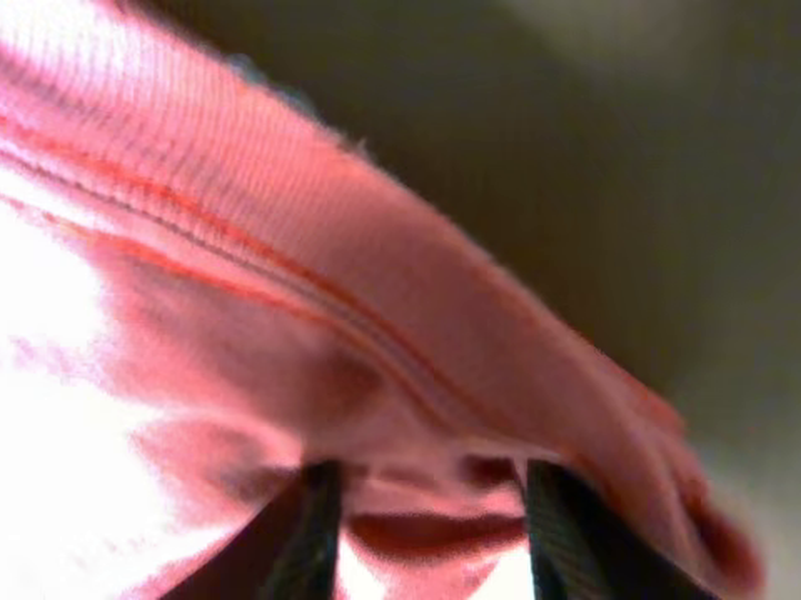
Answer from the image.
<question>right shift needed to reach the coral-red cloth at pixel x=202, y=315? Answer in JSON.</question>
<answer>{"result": false}</answer>
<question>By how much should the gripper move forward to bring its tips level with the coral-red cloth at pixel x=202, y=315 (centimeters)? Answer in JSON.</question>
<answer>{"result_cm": 1.1}</answer>
